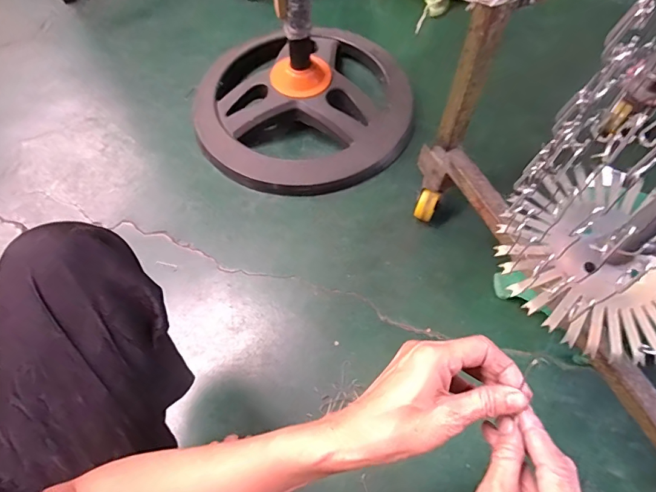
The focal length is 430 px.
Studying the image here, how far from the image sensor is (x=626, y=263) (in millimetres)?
427

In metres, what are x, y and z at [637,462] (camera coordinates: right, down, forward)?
(0.443, 0.310, 0.620)

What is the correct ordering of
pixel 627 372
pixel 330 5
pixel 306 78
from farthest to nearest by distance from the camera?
pixel 330 5 → pixel 306 78 → pixel 627 372

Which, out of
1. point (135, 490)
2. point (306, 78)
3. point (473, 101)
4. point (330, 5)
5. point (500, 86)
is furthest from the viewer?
point (330, 5)

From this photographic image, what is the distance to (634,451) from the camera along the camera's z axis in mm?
626

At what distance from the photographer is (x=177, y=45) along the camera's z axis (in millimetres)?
1094

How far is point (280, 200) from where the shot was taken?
0.85m

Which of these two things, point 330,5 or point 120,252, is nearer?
point 120,252

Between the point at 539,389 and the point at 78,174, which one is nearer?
the point at 539,389

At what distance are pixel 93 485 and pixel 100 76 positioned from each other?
989 millimetres

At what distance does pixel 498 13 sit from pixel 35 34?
3.686ft

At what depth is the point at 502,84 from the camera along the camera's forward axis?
40.82 inches

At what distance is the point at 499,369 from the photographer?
289 mm

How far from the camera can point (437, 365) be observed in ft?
0.90

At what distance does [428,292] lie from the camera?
2.407 ft

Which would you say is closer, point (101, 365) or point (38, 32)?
point (101, 365)

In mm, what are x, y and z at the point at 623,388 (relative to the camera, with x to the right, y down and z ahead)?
(351, 169, 515)

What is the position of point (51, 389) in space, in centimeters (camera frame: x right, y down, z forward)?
(-22.7, 11.8, 35.5)

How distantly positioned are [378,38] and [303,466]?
1175 millimetres

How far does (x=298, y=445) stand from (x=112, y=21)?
1.26 m

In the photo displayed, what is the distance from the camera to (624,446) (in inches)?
24.80

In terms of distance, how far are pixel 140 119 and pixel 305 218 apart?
1.503 ft

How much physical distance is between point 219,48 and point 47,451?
0.98m
